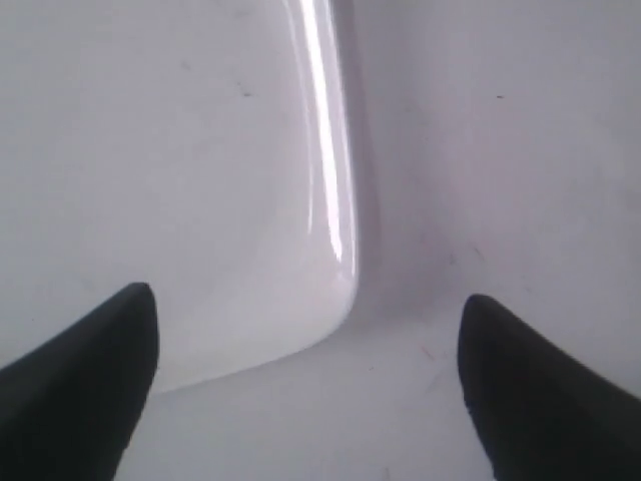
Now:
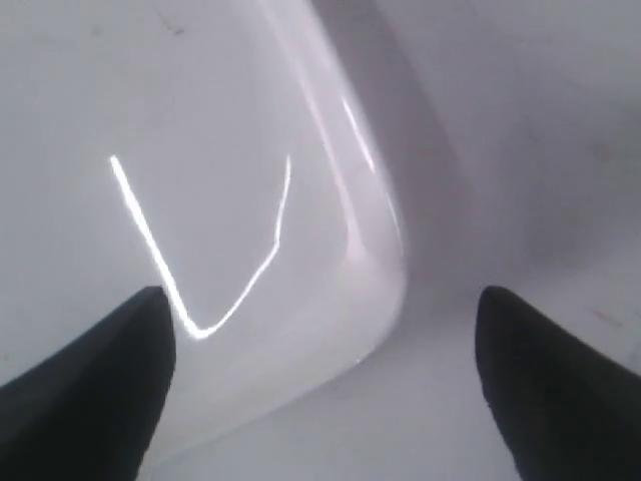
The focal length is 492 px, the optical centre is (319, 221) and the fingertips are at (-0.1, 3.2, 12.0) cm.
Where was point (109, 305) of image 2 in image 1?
[112, 288]
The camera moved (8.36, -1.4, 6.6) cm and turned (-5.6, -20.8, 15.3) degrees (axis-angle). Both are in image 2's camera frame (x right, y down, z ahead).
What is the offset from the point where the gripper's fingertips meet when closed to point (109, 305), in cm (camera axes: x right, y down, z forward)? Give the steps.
In image 1: (112, 288)
Lens distortion: small
Corrected for the turn = (112, 288) rotated by (5.6, 20.8, -15.3) degrees = (317, 262)
Disparity in x = 317 − 109 = 208 px
Pixels from centre = 317 − 319 = -2 px
Depth = (focal length × move right − pixels from centre × move ahead) ÷ disparity = (492 × 8.36 − (-2) × 6.6) ÷ 208 = (4113.12 − (-13.2)) ÷ 208 = 4126.32 ÷ 208 = 19.8 cm
Right of the camera = (x − centre x) × depth ÷ focal length = (109 − 319) × 19.8 ÷ 492 = -8.5 cm
Down from the camera = (y − centre y) × depth ÷ focal length = (305 − 221) × 19.8 ÷ 492 = 3.4 cm
Offset = (right, down, depth) − fingertips = (-8.5, 3.4, 19.8) − (-0.1, 3.2, 12.0) = (-8.4, 0.2, 7.8) cm
Between the fingers? no
